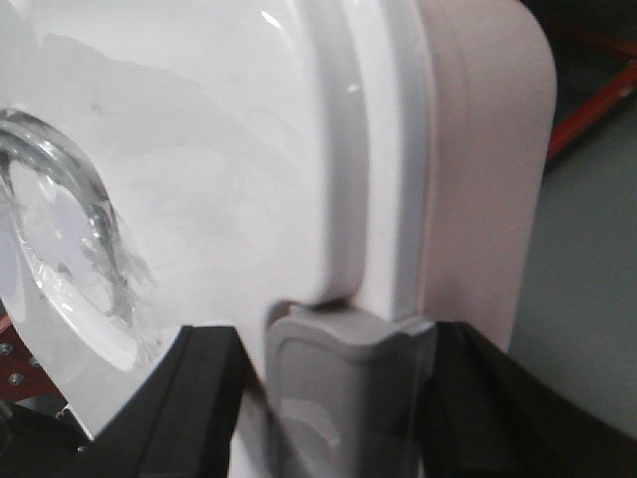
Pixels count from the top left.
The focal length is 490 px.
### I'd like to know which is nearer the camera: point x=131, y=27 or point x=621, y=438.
point x=621, y=438

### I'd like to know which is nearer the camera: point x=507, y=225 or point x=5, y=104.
point x=507, y=225

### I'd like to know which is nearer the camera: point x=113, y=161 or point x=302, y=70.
point x=302, y=70

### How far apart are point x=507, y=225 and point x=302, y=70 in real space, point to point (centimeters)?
5.7

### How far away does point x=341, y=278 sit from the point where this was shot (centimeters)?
8.6

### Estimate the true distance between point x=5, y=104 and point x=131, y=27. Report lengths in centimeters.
8.2

